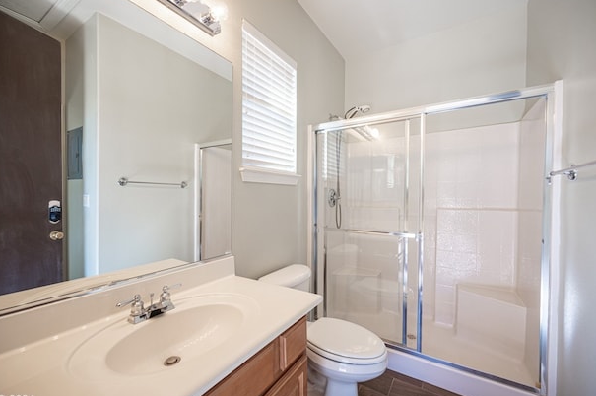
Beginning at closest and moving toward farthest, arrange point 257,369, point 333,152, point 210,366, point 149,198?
point 210,366, point 257,369, point 149,198, point 333,152

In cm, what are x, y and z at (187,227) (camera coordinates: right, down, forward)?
(-53, 14, 113)

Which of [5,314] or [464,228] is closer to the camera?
[5,314]

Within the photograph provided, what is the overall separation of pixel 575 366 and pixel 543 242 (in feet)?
2.04

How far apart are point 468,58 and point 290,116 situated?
1.79 metres

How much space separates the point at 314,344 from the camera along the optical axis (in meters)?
1.27

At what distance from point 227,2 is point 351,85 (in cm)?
177

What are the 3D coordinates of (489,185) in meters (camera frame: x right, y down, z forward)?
(1.75, -0.11, 2.20)

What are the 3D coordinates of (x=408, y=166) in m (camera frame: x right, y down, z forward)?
(0.96, -0.27, 2.07)

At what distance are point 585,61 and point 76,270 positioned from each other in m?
2.26

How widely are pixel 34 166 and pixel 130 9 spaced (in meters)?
0.70

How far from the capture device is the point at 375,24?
2.20 m

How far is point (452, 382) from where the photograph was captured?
5.14 ft

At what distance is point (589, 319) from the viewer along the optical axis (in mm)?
1027

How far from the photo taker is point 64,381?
0.52m

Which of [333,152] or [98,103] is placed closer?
[98,103]

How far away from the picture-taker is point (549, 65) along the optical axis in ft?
4.97

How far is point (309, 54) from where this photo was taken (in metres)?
2.08

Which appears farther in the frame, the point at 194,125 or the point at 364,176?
the point at 364,176

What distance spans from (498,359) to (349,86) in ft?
9.34

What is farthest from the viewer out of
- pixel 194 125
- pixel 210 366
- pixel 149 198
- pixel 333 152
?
pixel 333 152

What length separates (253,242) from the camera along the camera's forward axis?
4.98 ft

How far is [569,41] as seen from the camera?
1.25 m
